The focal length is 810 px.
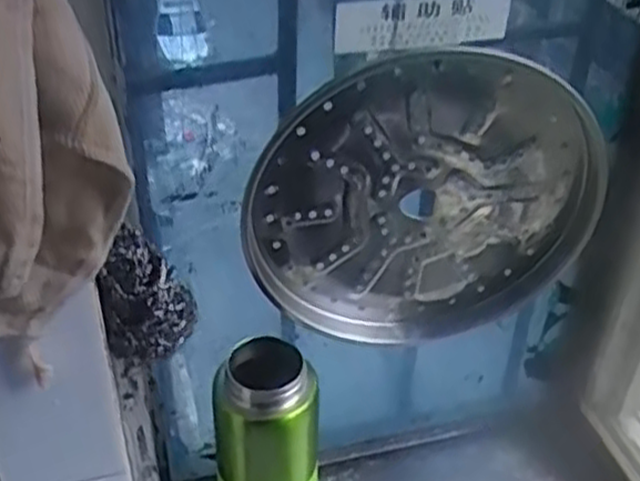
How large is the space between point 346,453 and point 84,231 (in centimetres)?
42.8

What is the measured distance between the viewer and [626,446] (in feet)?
2.17

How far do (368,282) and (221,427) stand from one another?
0.14m

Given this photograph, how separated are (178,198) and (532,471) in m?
0.40

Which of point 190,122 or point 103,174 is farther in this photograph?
point 190,122

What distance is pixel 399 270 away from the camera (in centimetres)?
57.4

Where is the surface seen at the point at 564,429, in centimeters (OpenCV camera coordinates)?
(20.7, 16.0, 69.1)

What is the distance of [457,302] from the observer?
602mm

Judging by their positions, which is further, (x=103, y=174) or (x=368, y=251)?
(x=368, y=251)

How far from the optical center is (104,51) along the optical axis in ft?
1.35

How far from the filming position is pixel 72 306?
355 mm

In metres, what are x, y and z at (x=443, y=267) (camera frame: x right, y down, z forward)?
(0.088, 0.019, 0.580)

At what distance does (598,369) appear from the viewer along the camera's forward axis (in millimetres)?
679

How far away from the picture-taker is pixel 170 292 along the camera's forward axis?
1.259ft

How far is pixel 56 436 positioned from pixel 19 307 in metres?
0.10

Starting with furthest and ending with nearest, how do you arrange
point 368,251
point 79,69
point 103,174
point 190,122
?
point 368,251, point 190,122, point 103,174, point 79,69

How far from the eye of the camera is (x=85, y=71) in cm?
26.7

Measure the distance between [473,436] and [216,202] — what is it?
337 mm

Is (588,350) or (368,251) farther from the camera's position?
(588,350)

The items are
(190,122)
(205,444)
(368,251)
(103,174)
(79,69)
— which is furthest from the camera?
(205,444)

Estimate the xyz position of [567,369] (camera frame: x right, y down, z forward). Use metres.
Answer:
(0.209, 0.109, 0.690)

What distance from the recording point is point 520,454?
0.70 m

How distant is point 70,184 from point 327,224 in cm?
26.2
